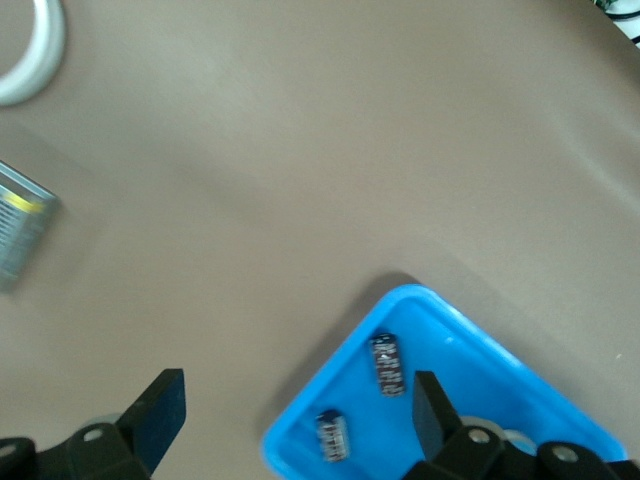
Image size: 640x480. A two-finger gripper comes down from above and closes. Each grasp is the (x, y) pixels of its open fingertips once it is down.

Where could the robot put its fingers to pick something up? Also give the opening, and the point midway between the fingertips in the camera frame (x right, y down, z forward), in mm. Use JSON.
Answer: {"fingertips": [[313, 432], [354, 424]], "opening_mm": 48, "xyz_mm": [12, 209, 437]}

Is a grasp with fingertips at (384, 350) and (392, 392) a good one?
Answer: No

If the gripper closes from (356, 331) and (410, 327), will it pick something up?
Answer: No

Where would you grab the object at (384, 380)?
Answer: [[364, 365], [407, 357]]

